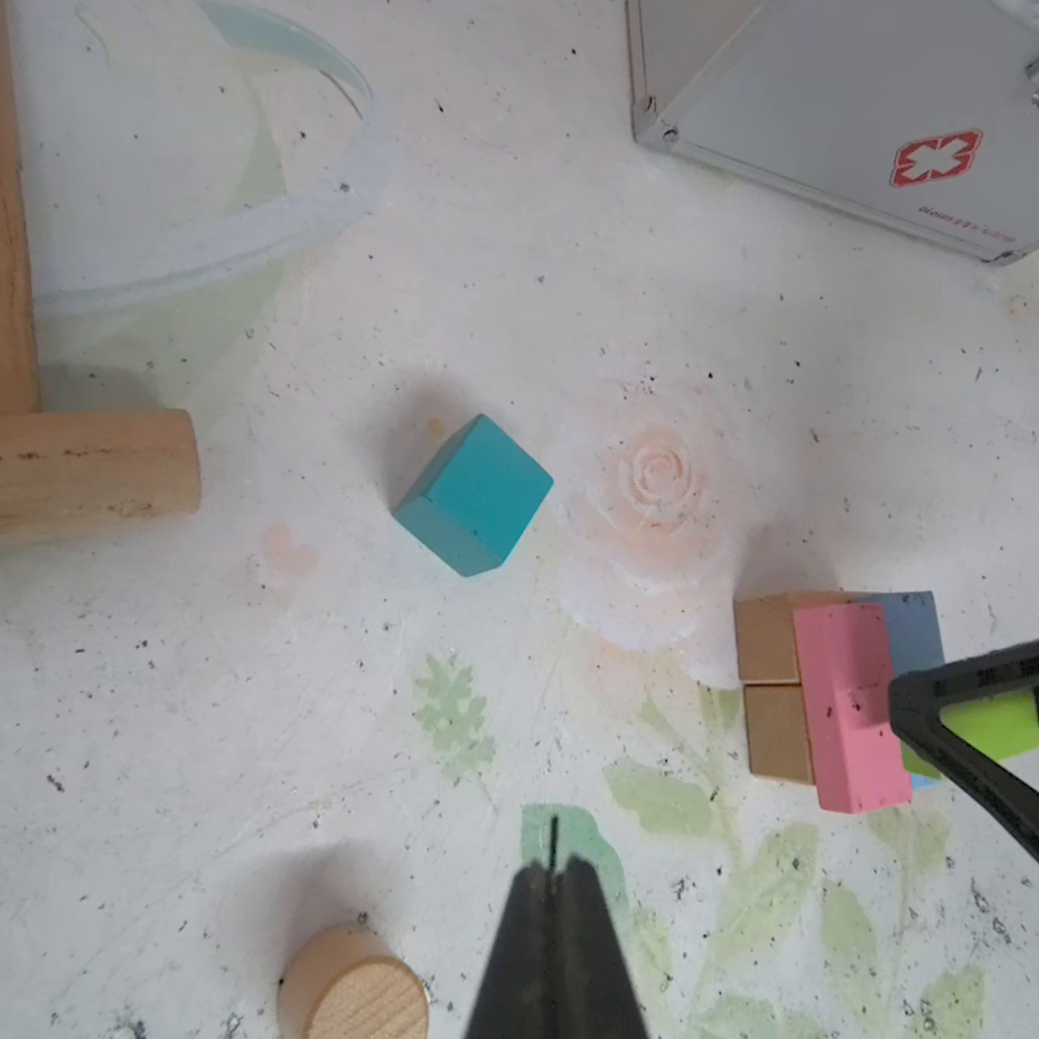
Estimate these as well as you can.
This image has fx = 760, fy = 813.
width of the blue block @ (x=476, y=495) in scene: 3cm
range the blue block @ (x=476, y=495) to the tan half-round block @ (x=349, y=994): 11cm
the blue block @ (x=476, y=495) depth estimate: 21cm
